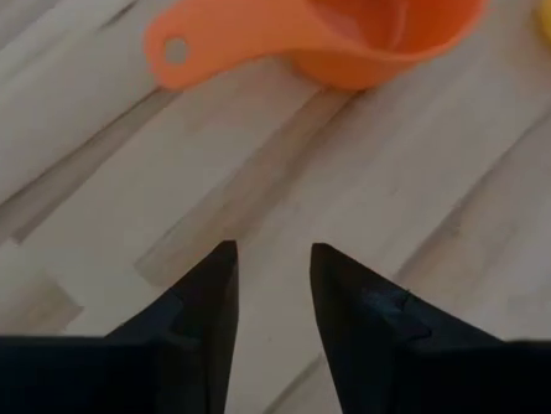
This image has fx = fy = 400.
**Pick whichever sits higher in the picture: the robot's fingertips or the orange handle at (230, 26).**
The orange handle at (230, 26) is higher in the picture.

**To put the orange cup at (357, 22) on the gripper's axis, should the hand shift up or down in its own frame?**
It's up in the gripper's frame.

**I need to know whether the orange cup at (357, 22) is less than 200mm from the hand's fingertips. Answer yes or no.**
Yes.

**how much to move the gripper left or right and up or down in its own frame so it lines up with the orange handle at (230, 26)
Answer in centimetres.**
Shift 1.6cm left and 6.4cm up.

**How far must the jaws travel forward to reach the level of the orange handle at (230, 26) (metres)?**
Looks like 0.067m.

